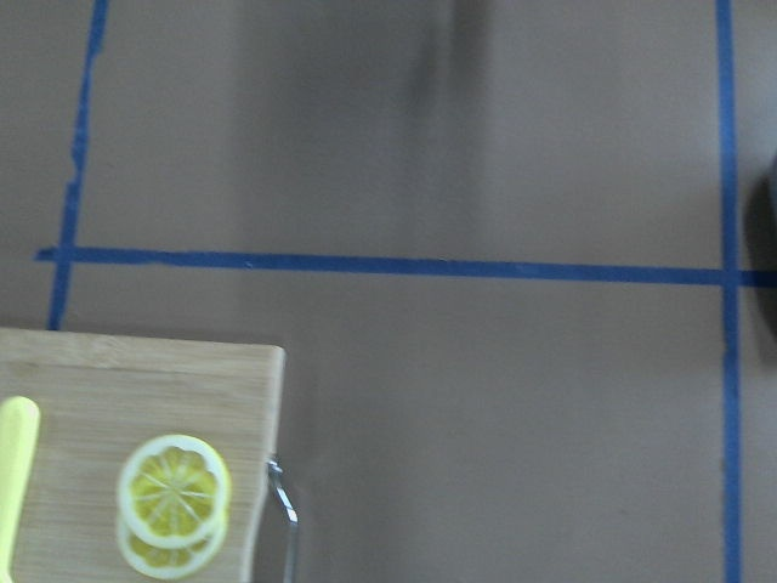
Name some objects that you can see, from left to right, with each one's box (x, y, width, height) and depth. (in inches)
1. wooden cutting board: [0, 328, 284, 255]; 12.2 in
2. yellow handle knife: [0, 396, 40, 187]; 12.1 in
3. lemon slice: [117, 435, 114, 114]; 12.0 in
4. lemon slice: [117, 515, 110, 66]; 11.9 in
5. metal hook: [267, 455, 32, 128]; 12.7 in

